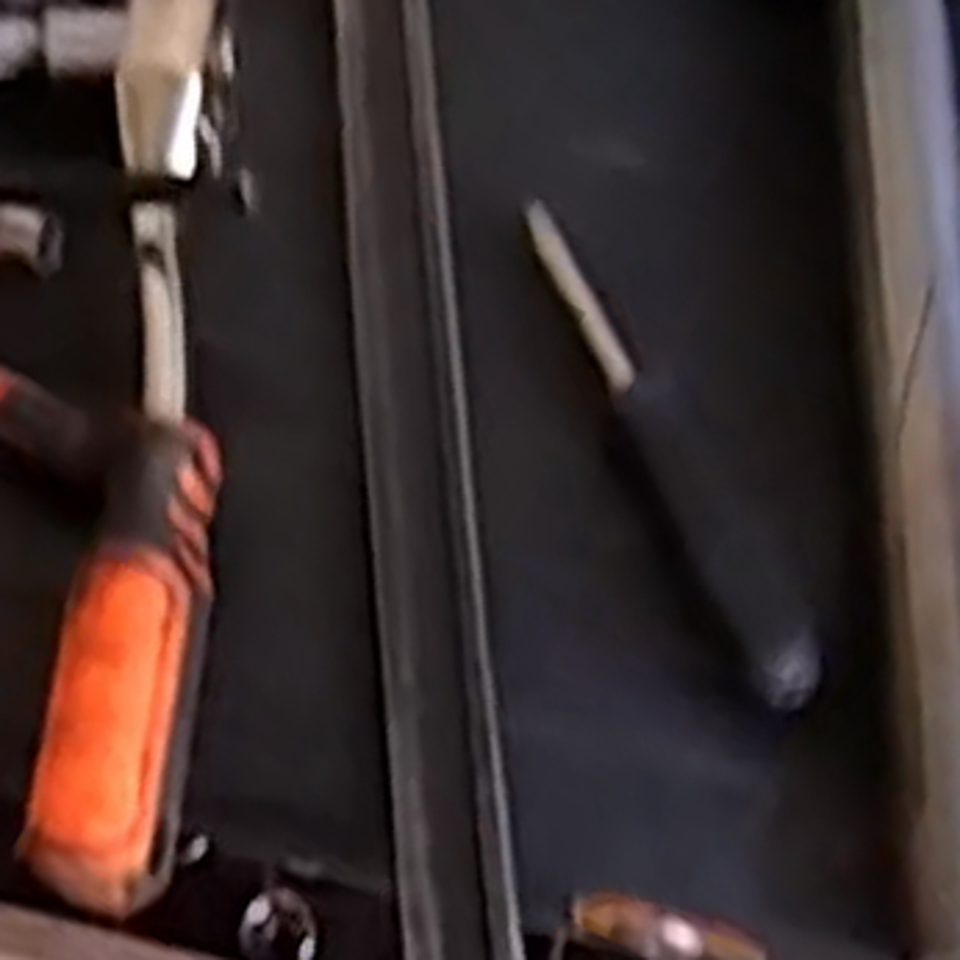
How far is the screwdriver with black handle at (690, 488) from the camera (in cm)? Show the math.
Opposite edges: (535, 198), (809, 701)
Actual span ≈ 13.8 cm
Span in the image = √((809 - 535)² + (701 - 198)²) = 573 px
Focal length ≈ 1970 px
Depth = focal length × actual span / span in the image = 1970 × 13.8 / 573 = 47.4 cm
